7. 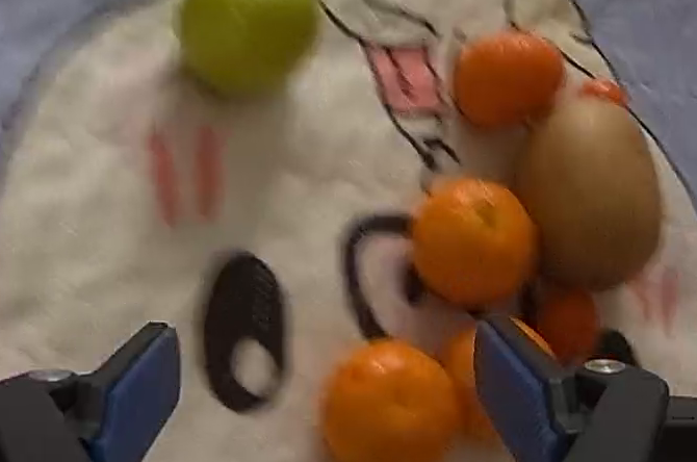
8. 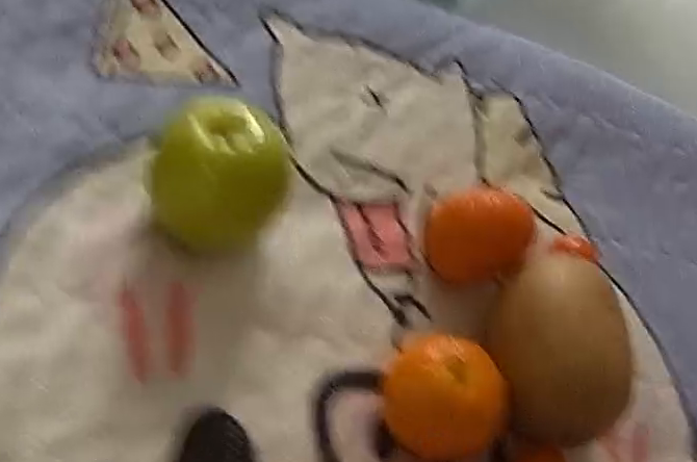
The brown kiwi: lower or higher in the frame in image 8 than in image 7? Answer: lower
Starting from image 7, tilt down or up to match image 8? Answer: up
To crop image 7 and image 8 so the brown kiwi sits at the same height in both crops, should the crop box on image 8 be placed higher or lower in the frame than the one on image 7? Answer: lower
